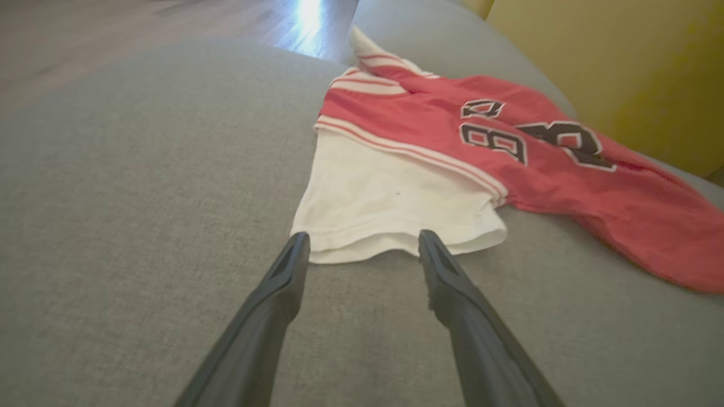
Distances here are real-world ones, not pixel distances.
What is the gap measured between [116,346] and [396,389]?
12.4cm

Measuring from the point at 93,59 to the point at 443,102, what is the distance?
1267 millimetres

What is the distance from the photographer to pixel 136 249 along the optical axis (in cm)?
13.8

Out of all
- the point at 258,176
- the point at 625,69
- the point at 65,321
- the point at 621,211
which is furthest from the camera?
the point at 625,69

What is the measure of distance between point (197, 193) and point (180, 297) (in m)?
0.07

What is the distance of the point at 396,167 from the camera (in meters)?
0.22

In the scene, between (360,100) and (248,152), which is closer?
(248,152)

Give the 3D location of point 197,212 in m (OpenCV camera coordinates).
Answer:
(-0.095, -0.002, 0.159)

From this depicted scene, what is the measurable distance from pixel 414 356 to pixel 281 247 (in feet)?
0.30

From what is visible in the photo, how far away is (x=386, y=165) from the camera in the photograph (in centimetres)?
21.7

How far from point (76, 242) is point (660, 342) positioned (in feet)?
1.15

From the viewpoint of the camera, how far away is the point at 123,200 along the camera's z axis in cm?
15.4

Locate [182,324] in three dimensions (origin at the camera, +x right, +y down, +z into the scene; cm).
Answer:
(-8.1, 4.9, 12.3)

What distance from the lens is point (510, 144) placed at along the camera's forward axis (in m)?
0.26

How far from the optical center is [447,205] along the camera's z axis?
0.19 m

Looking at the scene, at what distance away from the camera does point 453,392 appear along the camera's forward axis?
13.0cm

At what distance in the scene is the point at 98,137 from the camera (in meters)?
0.18

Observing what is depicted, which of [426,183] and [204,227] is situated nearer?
[204,227]

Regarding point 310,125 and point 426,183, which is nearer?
point 426,183

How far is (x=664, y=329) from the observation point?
0.17 metres

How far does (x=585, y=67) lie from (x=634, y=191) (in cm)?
64.0

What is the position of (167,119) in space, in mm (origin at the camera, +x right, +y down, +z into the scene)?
(-150, -75, 209)

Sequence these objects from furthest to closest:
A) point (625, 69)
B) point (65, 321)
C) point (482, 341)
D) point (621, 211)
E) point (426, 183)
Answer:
point (625, 69) > point (621, 211) > point (426, 183) > point (65, 321) > point (482, 341)
